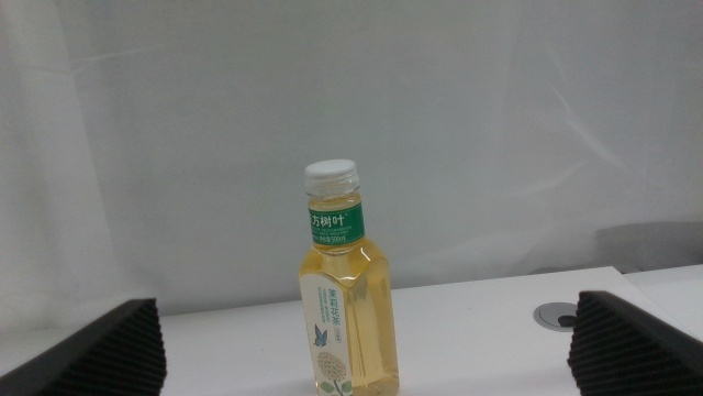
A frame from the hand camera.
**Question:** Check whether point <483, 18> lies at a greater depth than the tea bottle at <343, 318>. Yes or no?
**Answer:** Yes.

